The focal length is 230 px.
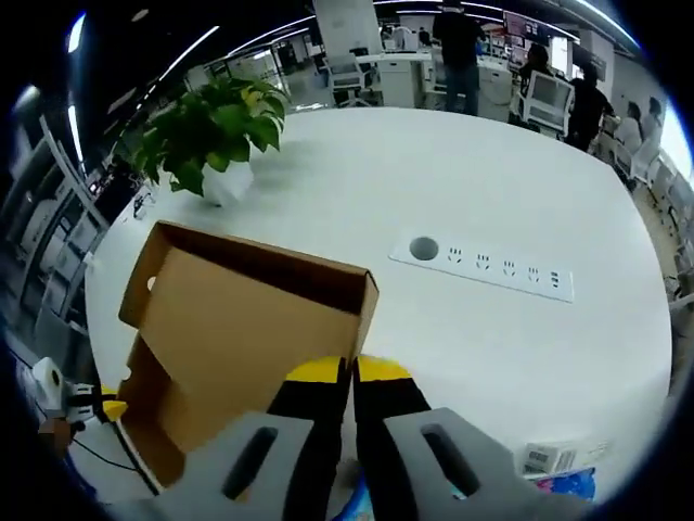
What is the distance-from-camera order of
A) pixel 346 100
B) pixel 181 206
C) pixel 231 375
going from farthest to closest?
pixel 346 100 → pixel 181 206 → pixel 231 375

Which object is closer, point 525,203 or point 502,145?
point 525,203

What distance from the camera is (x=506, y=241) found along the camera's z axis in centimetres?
28.5

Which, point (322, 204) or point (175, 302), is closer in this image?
point (175, 302)

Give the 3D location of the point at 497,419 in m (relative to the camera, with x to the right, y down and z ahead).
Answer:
(0.162, 0.177, 0.159)

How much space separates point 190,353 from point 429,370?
249 millimetres

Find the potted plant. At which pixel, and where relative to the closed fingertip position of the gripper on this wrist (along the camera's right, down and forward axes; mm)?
(211,136), offset (-269, -284, 206)

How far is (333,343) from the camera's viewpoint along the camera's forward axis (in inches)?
5.67

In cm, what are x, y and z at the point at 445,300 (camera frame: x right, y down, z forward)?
(12.0, 5.4, 26.0)

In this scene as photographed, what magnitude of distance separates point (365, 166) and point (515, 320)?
0.398 metres

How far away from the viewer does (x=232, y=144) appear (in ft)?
1.192

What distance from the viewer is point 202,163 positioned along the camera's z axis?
1.112 feet

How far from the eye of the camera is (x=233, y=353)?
0.158m

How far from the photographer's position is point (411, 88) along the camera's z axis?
2.099 meters

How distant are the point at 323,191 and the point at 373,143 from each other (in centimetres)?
20.7

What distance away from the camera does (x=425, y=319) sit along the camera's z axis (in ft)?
0.826

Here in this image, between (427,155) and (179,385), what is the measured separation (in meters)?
0.570

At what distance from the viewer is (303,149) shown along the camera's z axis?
1.886ft
